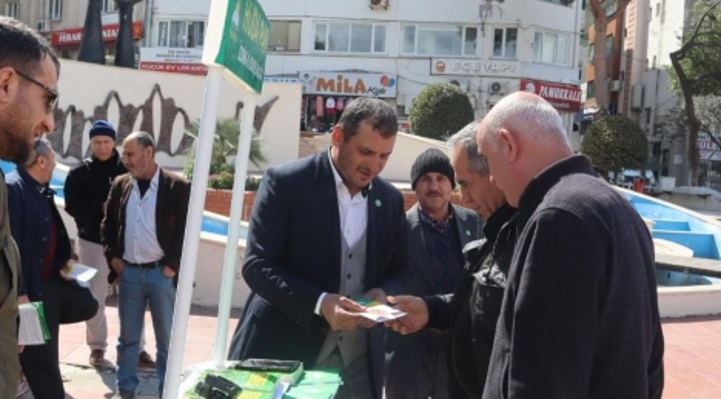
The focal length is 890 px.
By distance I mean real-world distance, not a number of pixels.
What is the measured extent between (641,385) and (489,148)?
2.54 feet

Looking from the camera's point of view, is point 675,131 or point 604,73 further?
point 675,131

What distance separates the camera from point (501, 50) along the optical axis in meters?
34.4

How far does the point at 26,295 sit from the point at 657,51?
126 feet

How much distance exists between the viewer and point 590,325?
2109 mm

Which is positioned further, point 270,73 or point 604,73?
point 270,73

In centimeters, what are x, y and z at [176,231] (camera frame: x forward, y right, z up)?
(575, -118, -21)

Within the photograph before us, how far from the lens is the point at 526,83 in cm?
3332

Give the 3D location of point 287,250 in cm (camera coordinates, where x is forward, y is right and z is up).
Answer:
(329, -27, -19)

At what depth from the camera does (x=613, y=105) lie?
44.2 meters

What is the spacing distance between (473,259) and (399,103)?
31.9m

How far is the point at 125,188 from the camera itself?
5.97 m

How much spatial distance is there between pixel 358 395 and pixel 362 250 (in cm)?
55

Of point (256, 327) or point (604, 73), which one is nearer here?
point (256, 327)

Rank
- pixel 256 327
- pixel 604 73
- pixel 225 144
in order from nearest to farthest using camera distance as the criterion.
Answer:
1. pixel 256 327
2. pixel 225 144
3. pixel 604 73

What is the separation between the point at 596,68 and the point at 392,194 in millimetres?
25660

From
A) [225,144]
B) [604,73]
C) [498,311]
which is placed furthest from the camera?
[604,73]

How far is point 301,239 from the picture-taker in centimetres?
326

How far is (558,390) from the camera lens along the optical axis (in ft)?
6.88

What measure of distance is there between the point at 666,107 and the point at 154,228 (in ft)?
116

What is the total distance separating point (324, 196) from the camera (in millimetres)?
3277

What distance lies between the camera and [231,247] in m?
3.03

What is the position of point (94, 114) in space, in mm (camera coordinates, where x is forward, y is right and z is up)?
(19987, -5857, 1866)
